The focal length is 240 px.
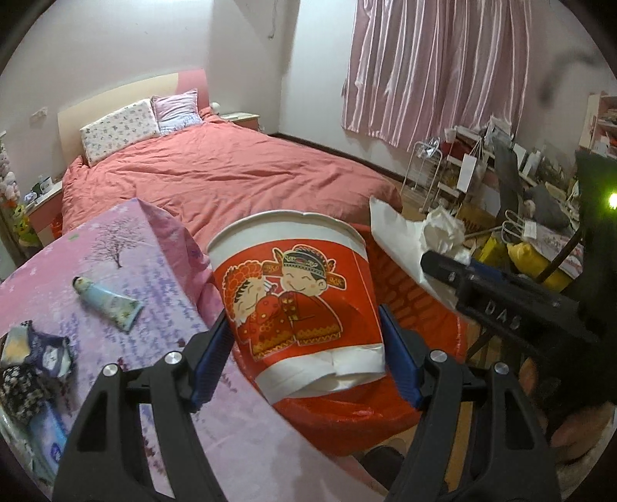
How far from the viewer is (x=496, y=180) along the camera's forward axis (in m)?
1.208

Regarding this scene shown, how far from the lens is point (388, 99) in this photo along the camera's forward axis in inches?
69.31

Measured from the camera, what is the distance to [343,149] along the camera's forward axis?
2442mm

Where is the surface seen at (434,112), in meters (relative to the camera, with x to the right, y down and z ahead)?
(1.071, -1.189, 1.537)

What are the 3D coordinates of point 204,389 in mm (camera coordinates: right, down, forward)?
(-36, 47, 66)

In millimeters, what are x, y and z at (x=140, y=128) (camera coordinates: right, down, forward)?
(-1312, -970, 1311)

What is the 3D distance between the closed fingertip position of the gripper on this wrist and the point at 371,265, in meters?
0.238

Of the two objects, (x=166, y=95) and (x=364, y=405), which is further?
(x=166, y=95)

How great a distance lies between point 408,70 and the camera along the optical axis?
1.495 meters

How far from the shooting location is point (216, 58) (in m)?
1.614

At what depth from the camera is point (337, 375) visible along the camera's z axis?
80 millimetres

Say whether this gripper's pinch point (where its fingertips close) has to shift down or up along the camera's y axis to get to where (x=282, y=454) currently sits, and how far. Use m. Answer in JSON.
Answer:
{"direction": "down", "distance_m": 0.107}

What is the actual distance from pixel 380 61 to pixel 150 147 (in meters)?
2.081

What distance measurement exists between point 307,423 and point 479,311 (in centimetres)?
14.4

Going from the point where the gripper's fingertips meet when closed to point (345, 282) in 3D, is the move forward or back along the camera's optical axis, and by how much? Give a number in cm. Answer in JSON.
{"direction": "back", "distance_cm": 3.2}

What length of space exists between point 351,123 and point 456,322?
2406mm

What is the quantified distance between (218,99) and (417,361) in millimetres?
2657

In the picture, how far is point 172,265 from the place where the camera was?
39.6cm

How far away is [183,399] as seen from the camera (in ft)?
0.180

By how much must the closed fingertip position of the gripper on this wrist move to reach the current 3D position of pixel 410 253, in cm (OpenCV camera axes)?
(7.5, -3.4, 3.2)

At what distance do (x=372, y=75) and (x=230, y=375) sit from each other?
8.089ft

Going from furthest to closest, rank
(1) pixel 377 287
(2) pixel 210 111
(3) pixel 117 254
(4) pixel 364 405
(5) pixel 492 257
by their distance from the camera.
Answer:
(2) pixel 210 111, (5) pixel 492 257, (1) pixel 377 287, (3) pixel 117 254, (4) pixel 364 405

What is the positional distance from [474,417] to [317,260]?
9.2cm

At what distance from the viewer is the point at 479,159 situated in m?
1.235

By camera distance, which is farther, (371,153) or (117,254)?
(371,153)

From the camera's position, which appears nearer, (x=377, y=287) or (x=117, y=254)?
(x=117, y=254)

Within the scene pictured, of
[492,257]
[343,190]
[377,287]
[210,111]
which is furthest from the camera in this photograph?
[210,111]
